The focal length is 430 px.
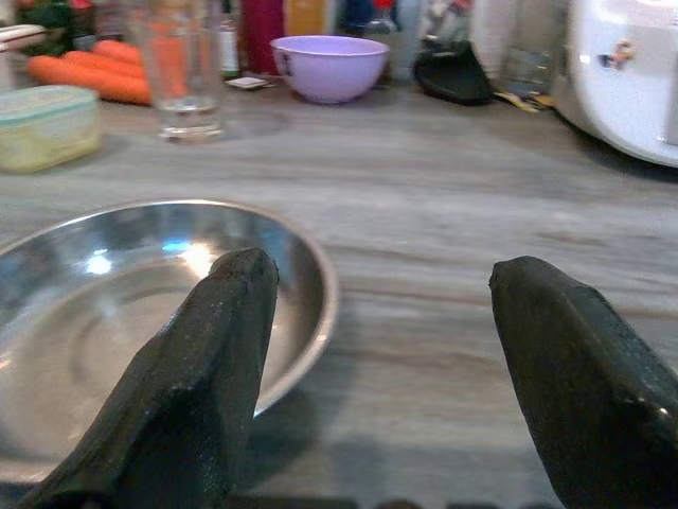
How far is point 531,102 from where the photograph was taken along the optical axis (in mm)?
509

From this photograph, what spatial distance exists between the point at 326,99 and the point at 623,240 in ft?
1.100

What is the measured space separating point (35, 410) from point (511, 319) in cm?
16.0

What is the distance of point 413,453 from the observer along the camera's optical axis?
0.141m

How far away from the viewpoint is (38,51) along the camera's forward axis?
1.706 feet

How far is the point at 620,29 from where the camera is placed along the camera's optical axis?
34.4 centimetres

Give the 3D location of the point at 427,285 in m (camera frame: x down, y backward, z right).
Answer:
(0.019, -0.215, 0.043)

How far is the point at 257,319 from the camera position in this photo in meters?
0.084

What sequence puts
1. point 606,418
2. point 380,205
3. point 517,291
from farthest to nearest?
point 380,205, point 517,291, point 606,418

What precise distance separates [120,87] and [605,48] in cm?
45.1

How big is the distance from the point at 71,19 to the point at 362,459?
64.4cm

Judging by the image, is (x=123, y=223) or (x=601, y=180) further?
(x=601, y=180)

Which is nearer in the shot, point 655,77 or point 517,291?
point 517,291

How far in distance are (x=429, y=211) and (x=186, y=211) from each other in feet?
0.490

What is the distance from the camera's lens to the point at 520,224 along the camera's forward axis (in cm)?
27.1

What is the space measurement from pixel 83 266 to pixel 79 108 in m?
0.186

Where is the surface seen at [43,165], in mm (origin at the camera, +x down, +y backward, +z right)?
(-60, -311, -218)

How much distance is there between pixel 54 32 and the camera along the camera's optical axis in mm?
530

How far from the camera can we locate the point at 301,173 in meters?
0.320

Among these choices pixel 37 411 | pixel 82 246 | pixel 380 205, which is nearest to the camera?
pixel 37 411

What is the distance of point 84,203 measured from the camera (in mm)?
268

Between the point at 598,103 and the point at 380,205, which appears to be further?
the point at 598,103

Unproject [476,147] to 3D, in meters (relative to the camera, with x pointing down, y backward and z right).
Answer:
(-0.090, -0.383, 0.121)
